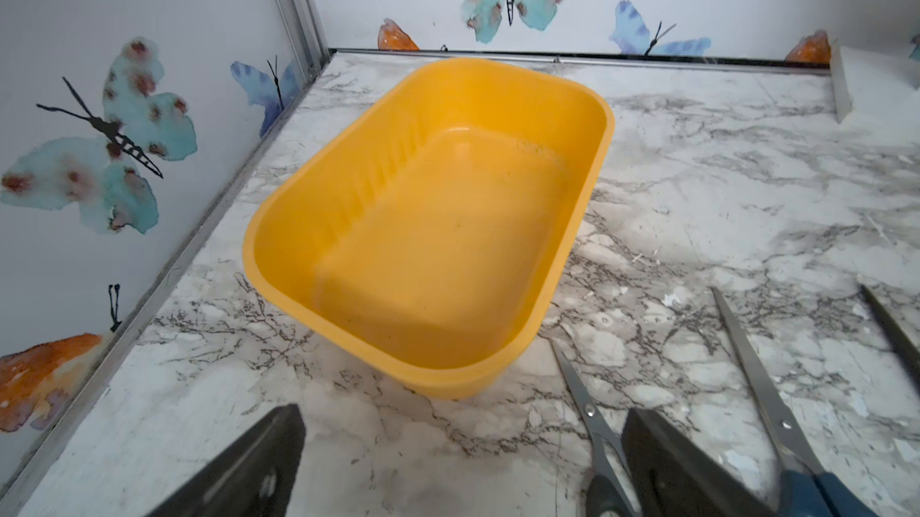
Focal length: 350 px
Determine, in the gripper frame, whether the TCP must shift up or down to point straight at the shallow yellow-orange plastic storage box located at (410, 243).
down
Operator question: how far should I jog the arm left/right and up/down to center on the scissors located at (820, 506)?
16.4 cm to the right, 8.8 cm down
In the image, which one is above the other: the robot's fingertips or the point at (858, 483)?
the robot's fingertips
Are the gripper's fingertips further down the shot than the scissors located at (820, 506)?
no
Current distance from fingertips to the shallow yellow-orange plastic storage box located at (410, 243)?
17.2 cm
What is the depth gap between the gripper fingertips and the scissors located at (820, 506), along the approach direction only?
2.4 cm
